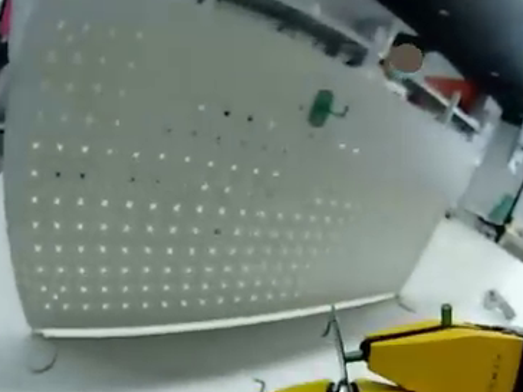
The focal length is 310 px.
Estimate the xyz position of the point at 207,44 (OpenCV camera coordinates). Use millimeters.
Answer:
(-56, -137, 253)

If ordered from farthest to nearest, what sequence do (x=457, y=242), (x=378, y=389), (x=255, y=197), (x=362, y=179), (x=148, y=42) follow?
(x=457, y=242), (x=362, y=179), (x=255, y=197), (x=148, y=42), (x=378, y=389)

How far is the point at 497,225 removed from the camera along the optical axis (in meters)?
1.679

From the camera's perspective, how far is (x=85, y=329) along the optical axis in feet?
1.028

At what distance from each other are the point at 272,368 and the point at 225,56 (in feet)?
1.205

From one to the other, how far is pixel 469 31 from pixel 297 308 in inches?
141.49

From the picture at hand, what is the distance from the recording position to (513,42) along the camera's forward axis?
211.3 cm

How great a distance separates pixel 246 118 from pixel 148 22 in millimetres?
140

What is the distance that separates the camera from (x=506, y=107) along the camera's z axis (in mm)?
3630

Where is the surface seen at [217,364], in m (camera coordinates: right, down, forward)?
(-0.066, 0.206, 0.343)

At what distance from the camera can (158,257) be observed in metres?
0.325

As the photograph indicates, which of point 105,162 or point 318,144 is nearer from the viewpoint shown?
point 105,162

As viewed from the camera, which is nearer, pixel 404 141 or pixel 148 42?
pixel 148 42

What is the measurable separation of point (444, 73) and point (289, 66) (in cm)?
440.5

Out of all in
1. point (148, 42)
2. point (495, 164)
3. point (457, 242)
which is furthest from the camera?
point (495, 164)

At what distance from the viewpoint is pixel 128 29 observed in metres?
0.218

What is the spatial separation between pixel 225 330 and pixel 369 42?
292.1 centimetres

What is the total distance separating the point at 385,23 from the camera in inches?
99.86

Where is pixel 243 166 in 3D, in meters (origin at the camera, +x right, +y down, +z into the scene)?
(-0.020, -0.030, 0.325)

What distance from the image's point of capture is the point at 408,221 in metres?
0.507

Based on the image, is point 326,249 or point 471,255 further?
point 471,255

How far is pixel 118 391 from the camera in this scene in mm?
262
